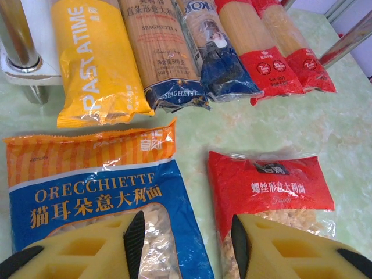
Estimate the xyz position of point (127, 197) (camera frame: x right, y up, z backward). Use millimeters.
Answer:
(-59, -59, -231)

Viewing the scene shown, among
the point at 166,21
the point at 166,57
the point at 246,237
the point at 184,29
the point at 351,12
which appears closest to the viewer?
the point at 246,237

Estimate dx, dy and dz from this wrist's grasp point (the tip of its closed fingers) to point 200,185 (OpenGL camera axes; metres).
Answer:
(0.019, -0.034, -0.218)

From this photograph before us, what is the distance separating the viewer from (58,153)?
9.19 inches

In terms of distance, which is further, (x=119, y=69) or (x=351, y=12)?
(x=351, y=12)

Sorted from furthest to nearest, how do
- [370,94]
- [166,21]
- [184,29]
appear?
[370,94] > [184,29] > [166,21]

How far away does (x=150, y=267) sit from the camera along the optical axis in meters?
0.218

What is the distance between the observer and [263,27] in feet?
1.228

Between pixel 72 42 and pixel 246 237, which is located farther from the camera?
pixel 72 42

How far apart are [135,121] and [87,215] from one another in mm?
149

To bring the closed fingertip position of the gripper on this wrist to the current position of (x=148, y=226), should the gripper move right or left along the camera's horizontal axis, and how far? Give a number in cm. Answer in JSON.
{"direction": "left", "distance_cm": 3.9}

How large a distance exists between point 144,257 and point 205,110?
0.779ft

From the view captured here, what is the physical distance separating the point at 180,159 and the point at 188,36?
0.172 meters

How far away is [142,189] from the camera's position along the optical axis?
24.3 cm

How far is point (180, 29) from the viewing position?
305 millimetres

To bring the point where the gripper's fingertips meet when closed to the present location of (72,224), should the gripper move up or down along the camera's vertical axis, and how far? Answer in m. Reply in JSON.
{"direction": "down", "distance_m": 0.046}

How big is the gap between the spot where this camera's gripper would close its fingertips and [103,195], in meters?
0.154

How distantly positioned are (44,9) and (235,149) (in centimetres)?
31.2

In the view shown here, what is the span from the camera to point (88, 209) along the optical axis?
0.690ft

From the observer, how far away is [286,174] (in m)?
0.305

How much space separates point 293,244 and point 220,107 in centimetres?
33.3

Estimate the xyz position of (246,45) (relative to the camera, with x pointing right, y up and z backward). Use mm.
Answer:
(89, 139, -337)

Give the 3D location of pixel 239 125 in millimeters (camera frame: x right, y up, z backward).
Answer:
(90, 24, -388)

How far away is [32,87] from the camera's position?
0.851 ft

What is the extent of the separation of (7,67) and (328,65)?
47.3cm

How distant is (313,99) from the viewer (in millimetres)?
499

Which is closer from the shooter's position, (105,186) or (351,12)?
(105,186)
